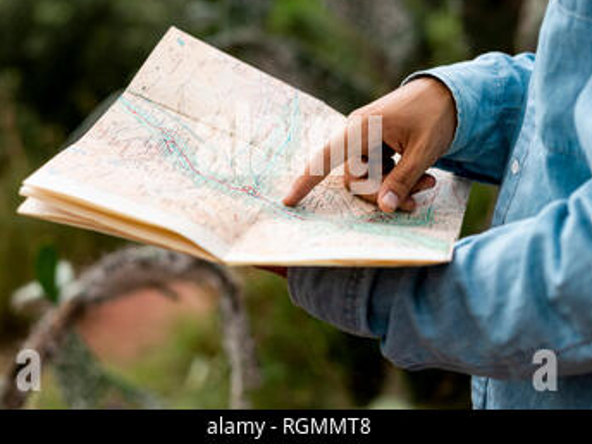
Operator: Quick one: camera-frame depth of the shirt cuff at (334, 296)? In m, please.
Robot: About 1.066 meters
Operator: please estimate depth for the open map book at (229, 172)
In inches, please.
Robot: About 46.3 inches
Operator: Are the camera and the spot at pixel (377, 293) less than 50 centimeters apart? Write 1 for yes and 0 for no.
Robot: 0
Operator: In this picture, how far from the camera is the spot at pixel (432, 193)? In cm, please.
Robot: About 122.7 centimeters
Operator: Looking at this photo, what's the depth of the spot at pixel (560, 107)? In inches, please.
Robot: About 40.6 inches
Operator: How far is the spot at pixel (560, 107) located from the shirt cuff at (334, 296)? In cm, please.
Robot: About 24.4 centimeters
